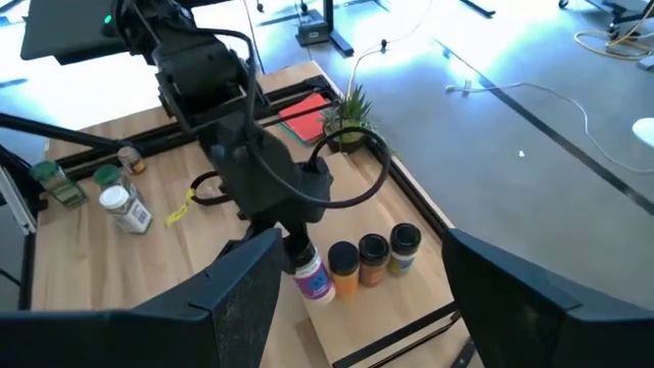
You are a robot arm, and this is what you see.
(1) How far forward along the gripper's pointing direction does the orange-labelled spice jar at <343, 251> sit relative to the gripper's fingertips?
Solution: I'd say 304 millimetres.
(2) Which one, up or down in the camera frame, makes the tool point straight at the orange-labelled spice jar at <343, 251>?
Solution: In the picture, down.
